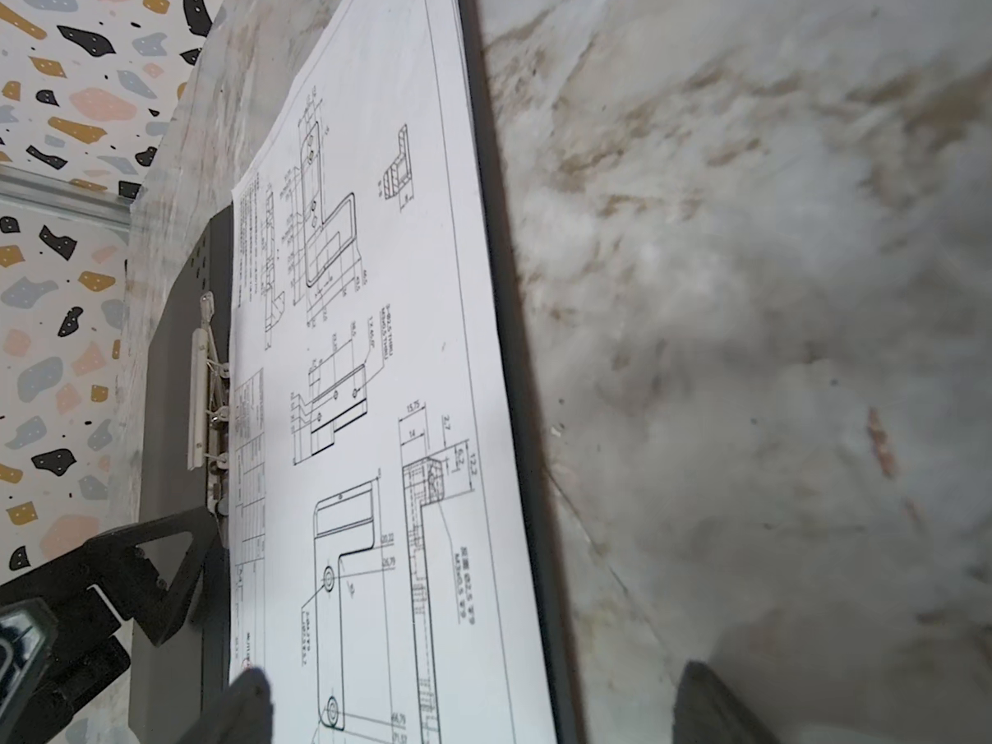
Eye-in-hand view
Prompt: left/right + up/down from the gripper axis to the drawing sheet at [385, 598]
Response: Left: 1.0 inches and down: 1.8 inches

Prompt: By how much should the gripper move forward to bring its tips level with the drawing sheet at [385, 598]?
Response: Approximately 2.5 inches

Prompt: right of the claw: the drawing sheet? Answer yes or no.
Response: No

